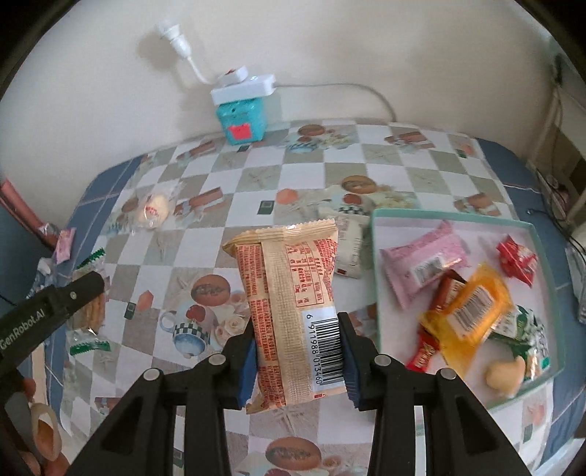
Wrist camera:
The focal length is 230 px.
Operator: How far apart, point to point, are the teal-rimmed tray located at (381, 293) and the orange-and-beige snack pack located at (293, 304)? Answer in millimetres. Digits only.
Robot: 157
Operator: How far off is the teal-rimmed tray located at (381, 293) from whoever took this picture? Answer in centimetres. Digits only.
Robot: 22.3
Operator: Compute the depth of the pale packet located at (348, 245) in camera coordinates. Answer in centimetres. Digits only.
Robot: 23.7
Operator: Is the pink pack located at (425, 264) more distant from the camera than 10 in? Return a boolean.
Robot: false
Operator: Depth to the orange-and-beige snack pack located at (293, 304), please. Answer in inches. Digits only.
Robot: 3.8
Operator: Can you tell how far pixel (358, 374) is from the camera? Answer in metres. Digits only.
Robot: 0.067
